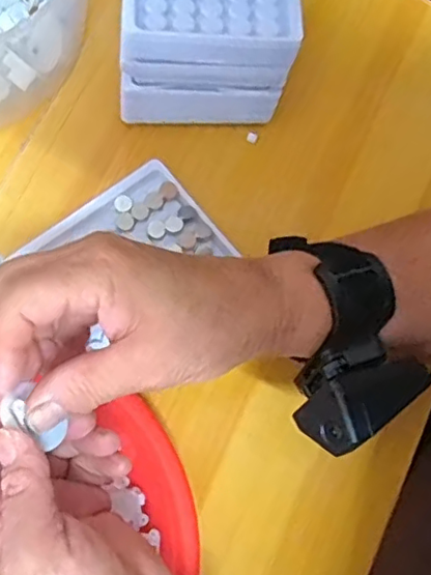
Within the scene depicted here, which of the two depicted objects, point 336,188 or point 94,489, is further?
point 336,188

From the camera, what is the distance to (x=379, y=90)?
1.451ft

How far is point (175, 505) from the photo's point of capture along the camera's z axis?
315 millimetres

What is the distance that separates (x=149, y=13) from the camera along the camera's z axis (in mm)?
345

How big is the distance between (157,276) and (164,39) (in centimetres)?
16.0

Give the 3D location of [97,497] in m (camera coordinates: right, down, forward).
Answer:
(-0.058, 0.104, 0.284)

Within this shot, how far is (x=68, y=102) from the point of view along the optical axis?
1.341 ft

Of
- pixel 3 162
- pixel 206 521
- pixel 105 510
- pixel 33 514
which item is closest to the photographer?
pixel 33 514

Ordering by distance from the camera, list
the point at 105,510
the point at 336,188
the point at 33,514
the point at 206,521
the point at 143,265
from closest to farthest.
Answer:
1. the point at 33,514
2. the point at 143,265
3. the point at 105,510
4. the point at 206,521
5. the point at 336,188

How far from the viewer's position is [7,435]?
0.241 metres

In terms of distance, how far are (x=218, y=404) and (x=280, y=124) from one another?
0.622 feet

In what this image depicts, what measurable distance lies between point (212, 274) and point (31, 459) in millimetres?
110

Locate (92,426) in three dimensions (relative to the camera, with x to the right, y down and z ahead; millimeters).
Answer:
(-58, 66, 274)

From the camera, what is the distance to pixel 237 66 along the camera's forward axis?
0.363 meters

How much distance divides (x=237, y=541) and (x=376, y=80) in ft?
1.038

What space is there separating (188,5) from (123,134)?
9.0cm

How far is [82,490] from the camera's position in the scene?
0.923 ft

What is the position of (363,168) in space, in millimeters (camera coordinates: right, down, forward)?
(97, -79, 437)

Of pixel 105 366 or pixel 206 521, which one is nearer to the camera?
pixel 105 366

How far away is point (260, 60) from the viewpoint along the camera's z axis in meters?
0.358

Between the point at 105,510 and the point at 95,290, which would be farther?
the point at 105,510

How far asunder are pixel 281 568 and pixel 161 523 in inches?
2.89

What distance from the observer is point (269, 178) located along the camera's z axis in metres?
0.418
